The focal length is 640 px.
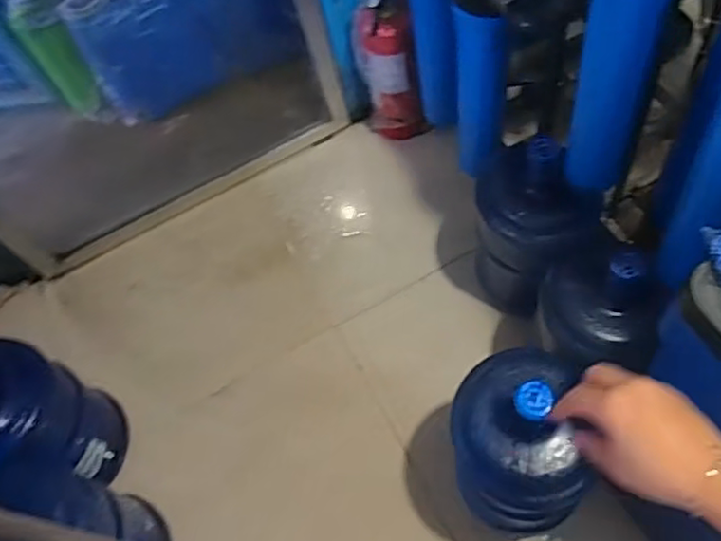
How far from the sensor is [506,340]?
4.845 ft

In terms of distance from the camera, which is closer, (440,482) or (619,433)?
(619,433)

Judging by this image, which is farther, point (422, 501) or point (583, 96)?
point (422, 501)

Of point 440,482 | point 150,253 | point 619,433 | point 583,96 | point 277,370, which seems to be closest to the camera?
point 619,433

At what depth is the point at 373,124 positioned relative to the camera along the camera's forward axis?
1.768 m

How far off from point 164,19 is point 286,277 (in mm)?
836

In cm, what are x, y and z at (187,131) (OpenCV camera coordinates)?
(-52.9, -43.7, 203.4)

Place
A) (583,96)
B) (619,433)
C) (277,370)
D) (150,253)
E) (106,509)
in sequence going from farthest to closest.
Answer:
(150,253), (277,370), (106,509), (583,96), (619,433)

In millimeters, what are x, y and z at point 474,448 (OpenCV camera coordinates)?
(187, 284, 1042)

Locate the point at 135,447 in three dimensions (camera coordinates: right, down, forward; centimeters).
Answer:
(-48.6, 38.3, 151.9)

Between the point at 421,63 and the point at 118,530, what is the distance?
3.677ft

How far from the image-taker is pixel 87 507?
3.812 feet

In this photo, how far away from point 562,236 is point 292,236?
805mm

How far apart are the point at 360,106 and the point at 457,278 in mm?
581

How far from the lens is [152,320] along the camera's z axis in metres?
1.658

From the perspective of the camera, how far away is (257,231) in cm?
174.7

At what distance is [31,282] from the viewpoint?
1792mm

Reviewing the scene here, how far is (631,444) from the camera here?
430 mm

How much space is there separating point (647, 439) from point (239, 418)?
121.8 centimetres

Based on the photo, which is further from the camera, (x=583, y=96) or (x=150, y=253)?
(x=150, y=253)

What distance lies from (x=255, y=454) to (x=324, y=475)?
162 mm

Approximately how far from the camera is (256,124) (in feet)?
6.787

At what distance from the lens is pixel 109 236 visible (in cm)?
180.1
